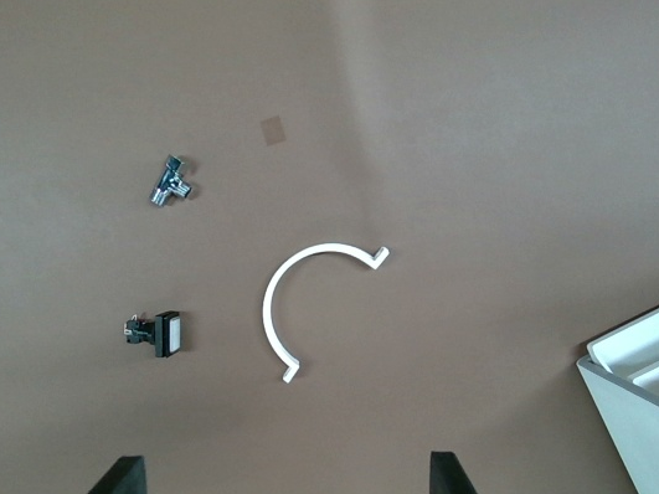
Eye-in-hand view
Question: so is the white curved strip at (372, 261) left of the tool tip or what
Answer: No.

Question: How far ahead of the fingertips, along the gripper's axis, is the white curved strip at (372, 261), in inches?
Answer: 16.1

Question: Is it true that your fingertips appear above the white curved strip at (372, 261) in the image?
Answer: No.

